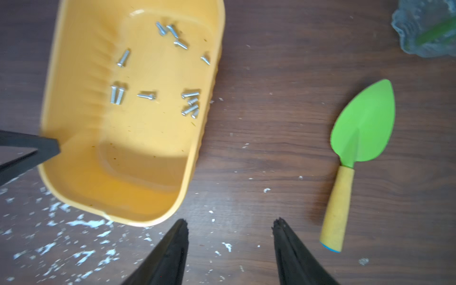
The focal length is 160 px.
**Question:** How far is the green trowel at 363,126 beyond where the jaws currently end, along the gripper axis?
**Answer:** 14.3 centimeters.

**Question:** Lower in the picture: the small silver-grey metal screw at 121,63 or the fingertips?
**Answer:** The fingertips are lower in the picture.

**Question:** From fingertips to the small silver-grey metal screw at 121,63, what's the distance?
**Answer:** approx 25.3 centimeters

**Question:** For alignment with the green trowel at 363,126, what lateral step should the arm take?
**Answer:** I'd say 18.5 centimeters right.

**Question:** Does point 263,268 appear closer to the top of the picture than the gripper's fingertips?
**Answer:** No.

